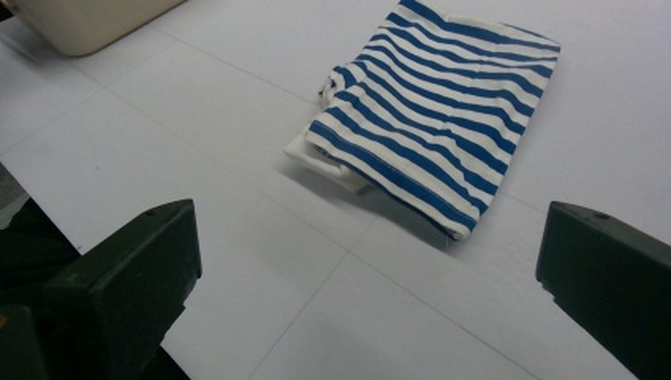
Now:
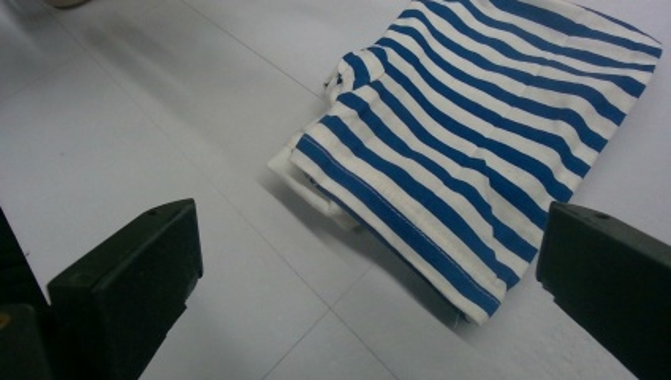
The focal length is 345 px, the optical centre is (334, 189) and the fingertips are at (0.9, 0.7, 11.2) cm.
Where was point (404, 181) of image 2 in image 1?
[394, 146]
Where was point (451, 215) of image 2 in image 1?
[432, 166]
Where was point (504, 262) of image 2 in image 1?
[475, 195]
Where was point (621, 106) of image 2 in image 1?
[539, 85]
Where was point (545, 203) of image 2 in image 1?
[498, 154]
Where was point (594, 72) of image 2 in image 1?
[517, 65]
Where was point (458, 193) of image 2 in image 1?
[434, 151]
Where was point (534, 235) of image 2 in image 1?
[493, 176]
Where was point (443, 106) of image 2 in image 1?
[413, 98]
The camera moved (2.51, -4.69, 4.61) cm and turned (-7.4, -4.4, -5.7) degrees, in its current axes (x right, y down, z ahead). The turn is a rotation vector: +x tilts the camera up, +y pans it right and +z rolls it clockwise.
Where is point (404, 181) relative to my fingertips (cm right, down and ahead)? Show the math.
In image 1: (394, 146)
Lens distortion: small
Corrected for the turn = (394, 146) rotated by (7.4, 4.4, 5.7) degrees = (430, 107)
Disparity in y = 107 - 181 = -74 px
Pixels from centre = 107 - 189 = -82 px
Depth = (focal length * move down - pixels from centre * move ahead) / disparity = (345 * (-4.69) - (-82) * 4.61) / (-74) = (-1618.05 - (-378.02)) / (-74) = -1240.03 / (-74) = 16.8 cm
Right of the camera = (x - centre x) * depth / focal length = (404 - 334) * 16.8 / 345 = 3.4 cm
Down from the camera = (y - centre y) * depth / focal length = (181 - 189) * 16.8 / 345 = -0.4 cm
Offset = (right, down, depth) - fingertips = (3.4, -0.4, 16.8) - (0.9, 0.7, 11.2) = (2.5, -1.1, 5.6) cm
Between the fingers? no
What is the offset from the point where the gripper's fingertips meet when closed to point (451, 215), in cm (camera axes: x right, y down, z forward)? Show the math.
In image 1: (432, 166)
Lens distortion: small
Corrected for the turn = (432, 166) rotated by (7.4, 4.4, 5.7) degrees = (467, 131)
Disparity in y = 131 - 215 = -84 px
Pixels from centre = 131 - 189 = -58 px
Depth = (focal length * move down - pixels from centre * move ahead) / disparity = (345 * (-4.69) - (-58) * 4.61) / (-84) = (-1618.05 - (-267.38)) / (-84) = -1350.67 / (-84) = 16.1 cm
Right of the camera = (x - centre x) * depth / focal length = (451 - 334) * 16.1 / 345 = 5.5 cm
Down from the camera = (y - centre y) * depth / focal length = (215 - 189) * 16.1 / 345 = 1.2 cm
Offset = (right, down, depth) - fingertips = (5.5, 1.2, 16.1) - (0.9, 0.7, 11.2) = (4.6, 0.5, 4.9) cm
Between the fingers? no
